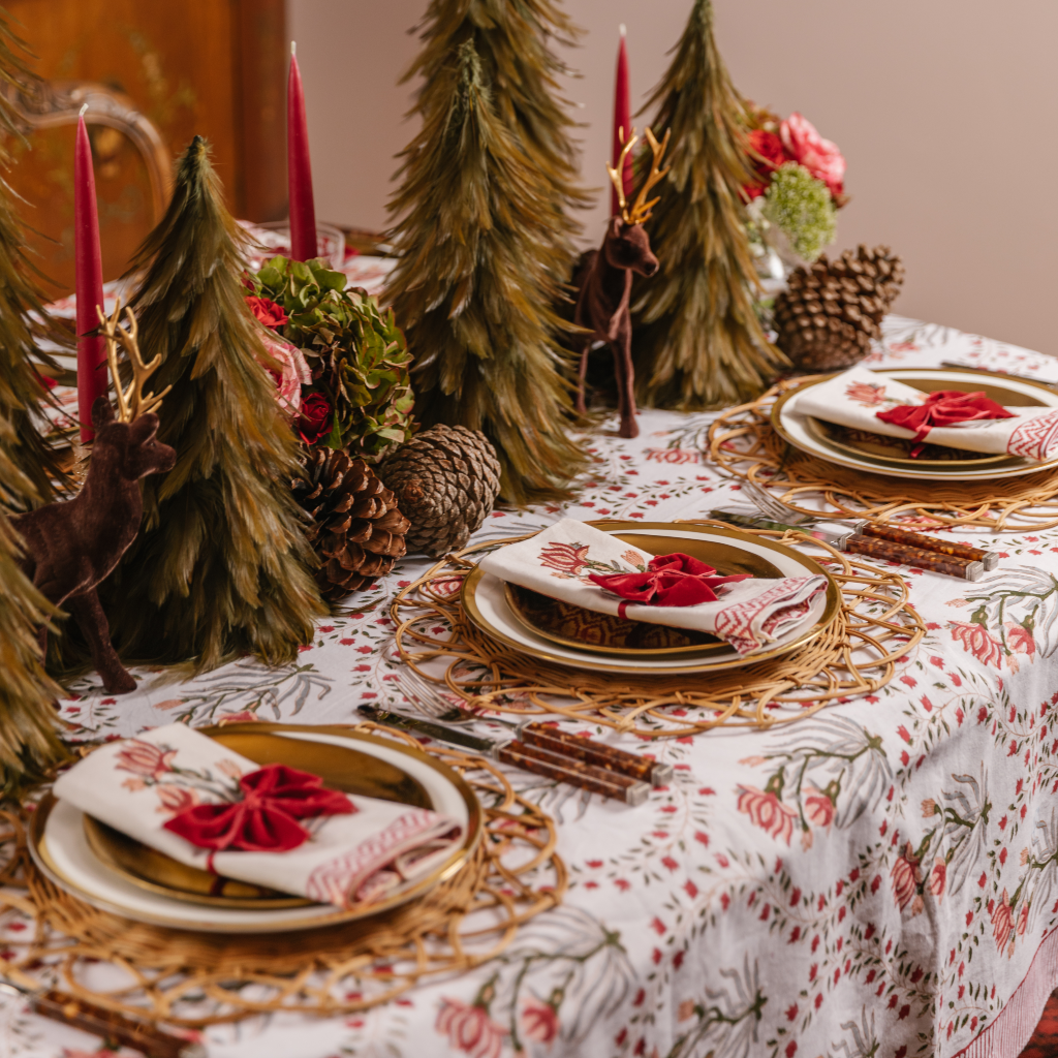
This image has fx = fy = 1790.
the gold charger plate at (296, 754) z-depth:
122 centimeters
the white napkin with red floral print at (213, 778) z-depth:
116 centimeters
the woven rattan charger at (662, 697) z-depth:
132 centimeters
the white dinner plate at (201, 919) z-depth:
105 centimeters
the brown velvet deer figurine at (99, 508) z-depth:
126 centimeters
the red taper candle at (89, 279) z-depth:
132 centimeters
